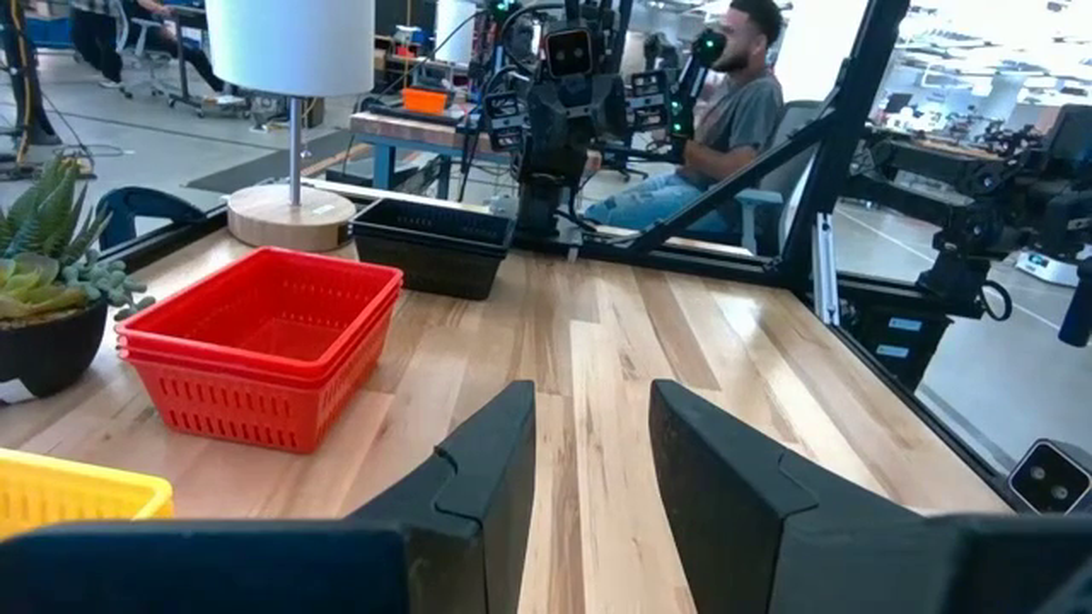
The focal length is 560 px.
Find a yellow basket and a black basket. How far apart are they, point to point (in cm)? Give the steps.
Yellow basket: at (55, 492), depth ≈ 20.0 cm
Black basket: at (446, 244), depth ≈ 53.8 cm
Difference across the image ≈ 15.4 cm
Depth difference = 53.8 - 20.0 = 33.8 cm
Distance = √(difference across the image² + depth difference²) = √(15.4² + 33.8²) = 37.1 cm
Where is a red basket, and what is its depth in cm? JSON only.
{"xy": [270, 369], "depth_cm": 29.4}
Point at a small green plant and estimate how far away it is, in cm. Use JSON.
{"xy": [55, 275], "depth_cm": 32.0}
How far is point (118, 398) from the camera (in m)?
0.34
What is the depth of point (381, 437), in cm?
35.5
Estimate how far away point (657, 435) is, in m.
0.10
